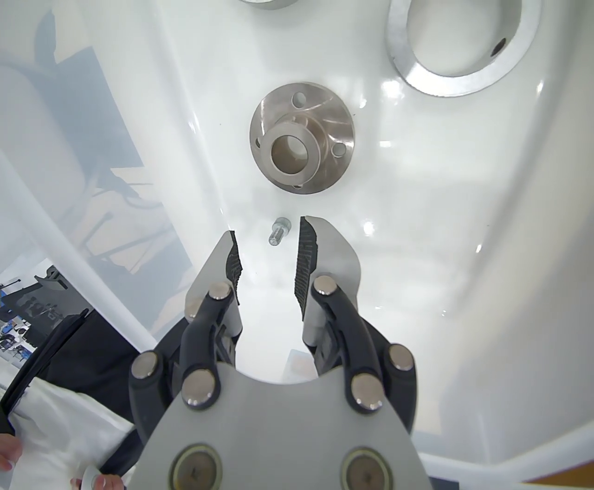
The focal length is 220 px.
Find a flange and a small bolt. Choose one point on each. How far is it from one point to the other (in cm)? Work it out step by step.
Flange: at (300, 138), depth ≈ 9.7 cm
Small bolt: at (278, 231), depth ≈ 15.3 cm
Difference across the image ≈ 4.2 cm
Depth difference = 15.3 - 9.7 = 5.6 cm
Distance = √(difference across the image² + depth difference²) = √(4.2² + 5.6²) = 7.0 cm
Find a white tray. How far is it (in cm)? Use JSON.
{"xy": [511, 241], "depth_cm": 11.6}
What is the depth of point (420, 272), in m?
0.149
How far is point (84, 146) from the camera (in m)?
0.174
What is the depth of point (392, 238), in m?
0.140
